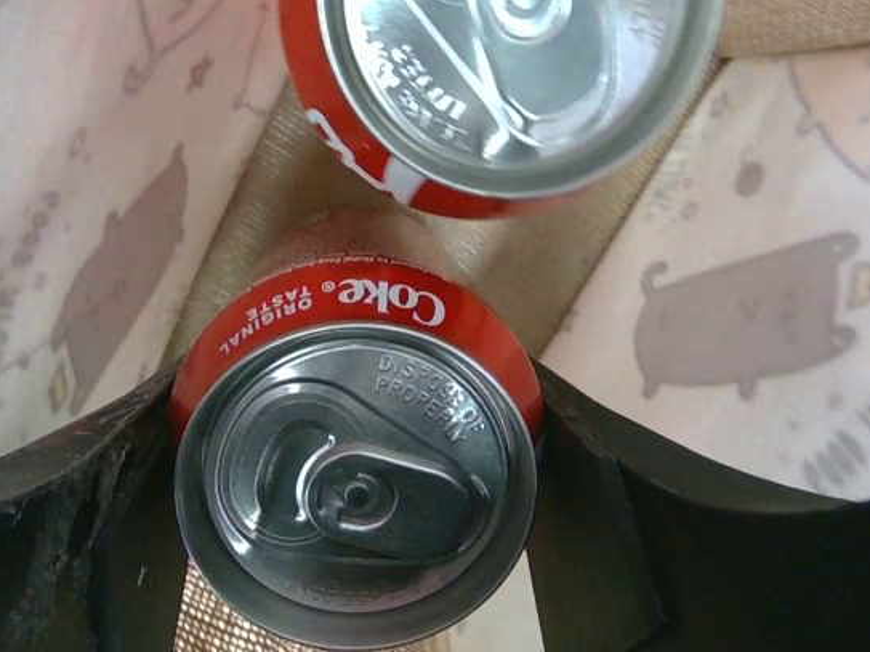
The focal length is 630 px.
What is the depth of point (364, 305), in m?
0.088
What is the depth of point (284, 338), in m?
0.086
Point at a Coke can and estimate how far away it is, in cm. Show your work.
Location: (494, 39)
Edge pixels: (285, 50), (712, 50)
Size in the image = 712 - 285 = 427 px
Actual size ~ 5.8 cm
Distance = focal length * actual size / size in the image = 630 * 5.8 / 427 = 8.6 cm
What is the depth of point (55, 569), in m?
0.067
